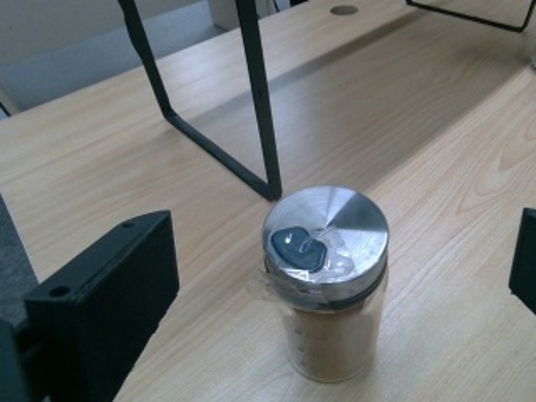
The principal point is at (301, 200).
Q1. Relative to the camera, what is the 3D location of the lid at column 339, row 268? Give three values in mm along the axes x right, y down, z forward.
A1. (17, 31, 165)

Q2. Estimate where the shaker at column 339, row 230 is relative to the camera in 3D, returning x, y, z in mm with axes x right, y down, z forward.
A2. (19, 15, 179)

